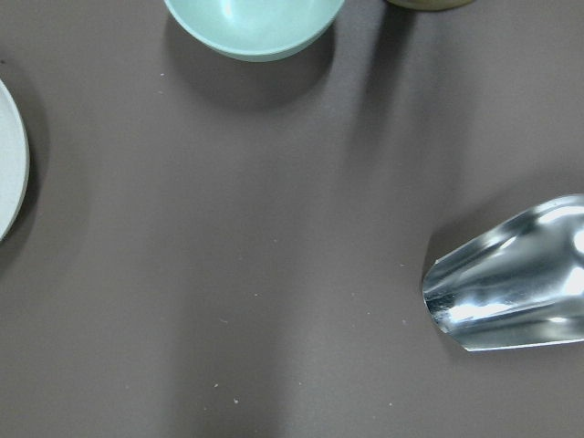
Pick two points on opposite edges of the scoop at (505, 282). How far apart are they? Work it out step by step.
Physical size ≈ 9.0 cm
Endpoints: (501, 224), (511, 348)
Size in the image = √((511 - 501)² + (348 - 224)²) = 124 px
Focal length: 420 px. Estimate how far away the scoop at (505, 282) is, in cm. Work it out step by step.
Distance = focal length × physical size / size in the image = 420 × 9.0 / 124 = 30.5 cm
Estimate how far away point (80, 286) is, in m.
0.33
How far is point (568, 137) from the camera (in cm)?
31.9
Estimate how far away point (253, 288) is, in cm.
32.7
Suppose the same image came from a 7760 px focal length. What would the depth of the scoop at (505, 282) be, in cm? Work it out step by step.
Distance = focal length × physical size / size in the image = 7760 × 9.0 / 124 = 563.2 cm
